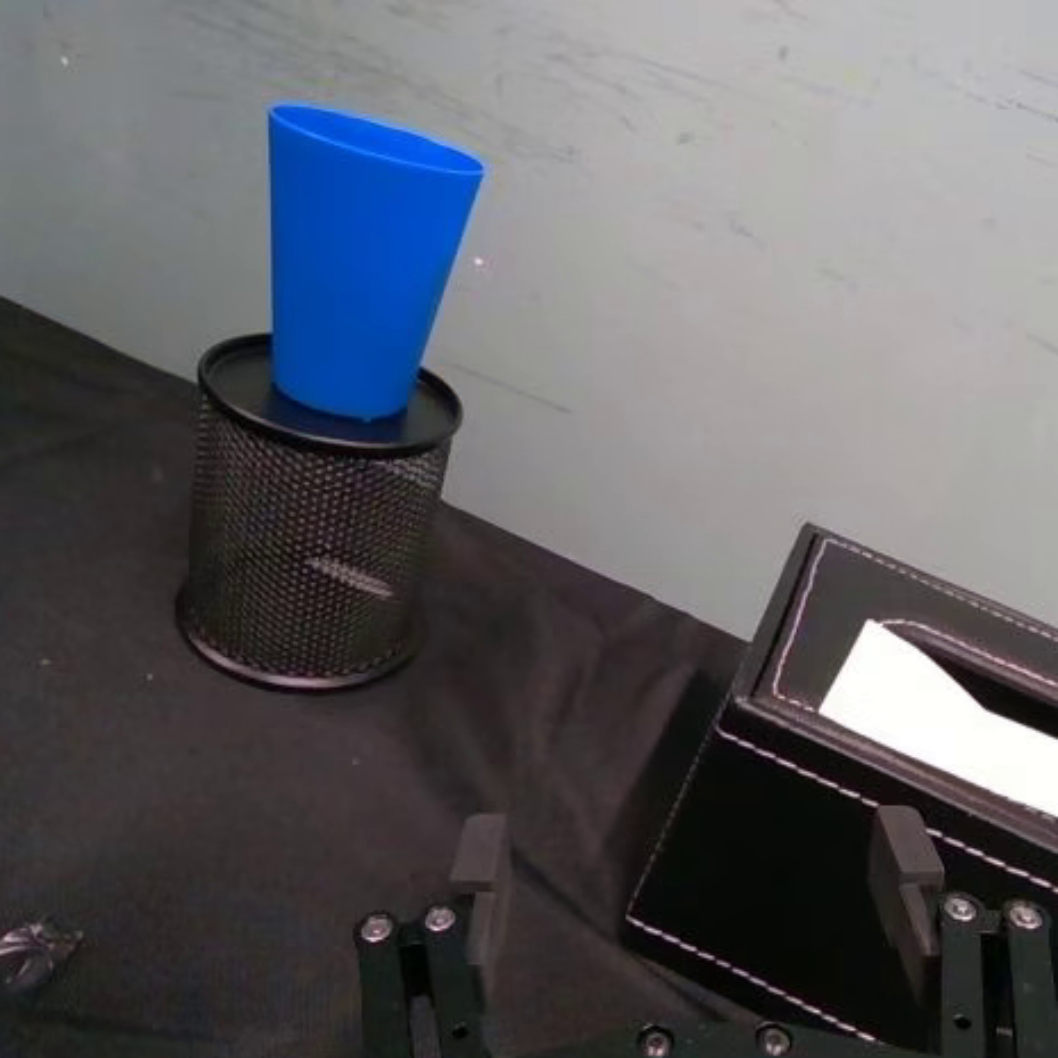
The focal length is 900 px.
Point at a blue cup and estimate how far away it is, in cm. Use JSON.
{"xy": [369, 194], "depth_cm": 24.2}
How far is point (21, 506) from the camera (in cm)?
34.3
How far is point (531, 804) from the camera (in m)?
0.294
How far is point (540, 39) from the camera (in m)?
0.630
